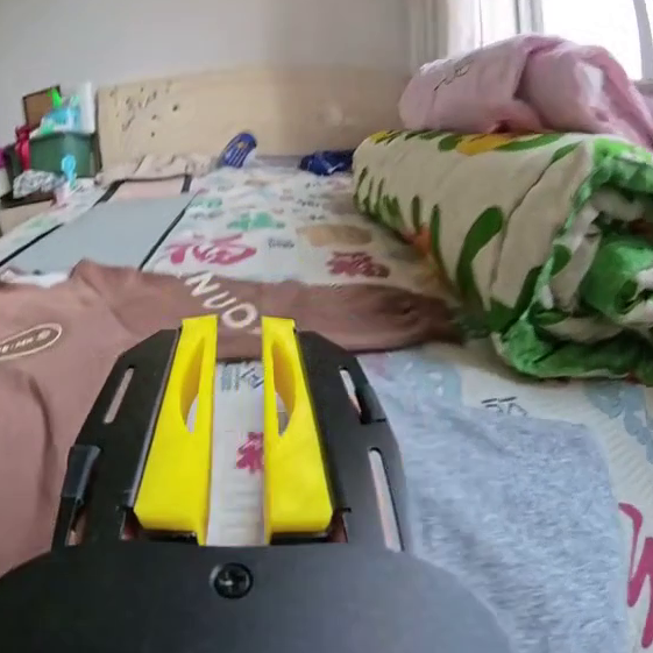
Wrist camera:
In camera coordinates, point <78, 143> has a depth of 1.9 m.
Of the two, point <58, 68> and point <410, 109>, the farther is point <58, 68>.
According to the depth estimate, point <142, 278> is 0.7 m from the camera.
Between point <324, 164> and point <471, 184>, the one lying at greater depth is point <324, 164>.
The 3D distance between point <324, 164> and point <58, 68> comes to 2.5 m.
